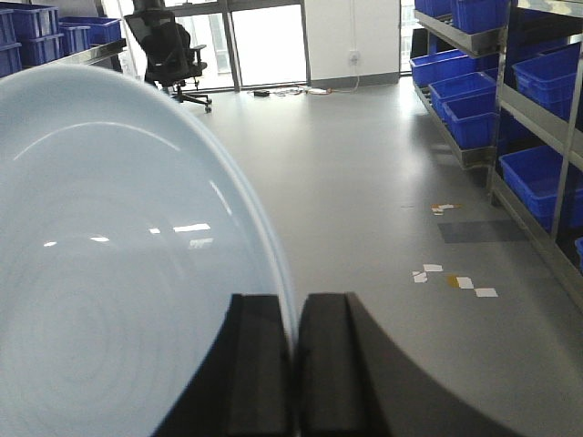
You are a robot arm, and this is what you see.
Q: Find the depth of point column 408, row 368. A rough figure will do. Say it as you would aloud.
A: Three inches.
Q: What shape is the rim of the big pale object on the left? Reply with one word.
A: Round
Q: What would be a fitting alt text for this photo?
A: A pale round object looms close to the camera in a room with a grey floor and blue bins on racks.
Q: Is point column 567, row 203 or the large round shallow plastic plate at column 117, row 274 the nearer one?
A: The large round shallow plastic plate at column 117, row 274.
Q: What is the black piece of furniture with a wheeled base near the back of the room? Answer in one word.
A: Chair
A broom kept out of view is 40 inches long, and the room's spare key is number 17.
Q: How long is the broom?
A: The broom is 40 inches long.
